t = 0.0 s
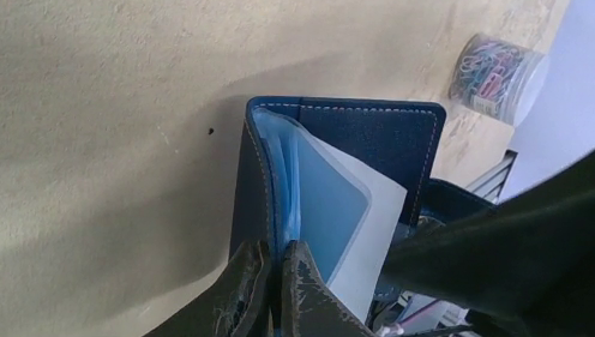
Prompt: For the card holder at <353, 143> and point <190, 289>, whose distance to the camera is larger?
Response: point <190, 289>

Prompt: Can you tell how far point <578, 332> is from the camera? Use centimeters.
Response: 18.5 centimeters

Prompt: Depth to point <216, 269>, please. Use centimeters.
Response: 25.2 centimeters

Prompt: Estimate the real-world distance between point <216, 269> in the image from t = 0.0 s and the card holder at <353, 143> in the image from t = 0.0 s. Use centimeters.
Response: 10.2 centimeters

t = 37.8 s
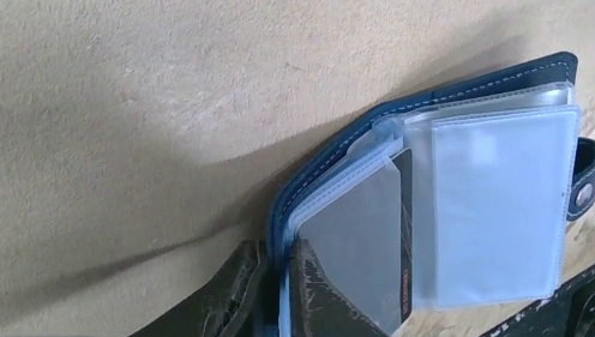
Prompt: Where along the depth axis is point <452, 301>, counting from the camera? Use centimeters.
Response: 21.0 centimeters

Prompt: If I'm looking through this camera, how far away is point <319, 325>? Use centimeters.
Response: 8.4 centimeters

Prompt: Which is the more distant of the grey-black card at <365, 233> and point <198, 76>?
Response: the grey-black card at <365, 233>

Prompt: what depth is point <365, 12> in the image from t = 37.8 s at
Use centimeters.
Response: 15.9 centimeters

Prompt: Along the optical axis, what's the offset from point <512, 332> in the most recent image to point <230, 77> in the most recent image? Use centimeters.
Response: -19.9 centimeters

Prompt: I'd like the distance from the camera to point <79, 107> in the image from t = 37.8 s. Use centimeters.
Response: 12.0 centimeters

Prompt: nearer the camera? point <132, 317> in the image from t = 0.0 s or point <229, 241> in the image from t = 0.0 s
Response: point <132, 317> in the image from t = 0.0 s

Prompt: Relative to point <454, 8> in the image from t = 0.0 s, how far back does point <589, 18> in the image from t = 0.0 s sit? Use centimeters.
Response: 29.1 centimeters

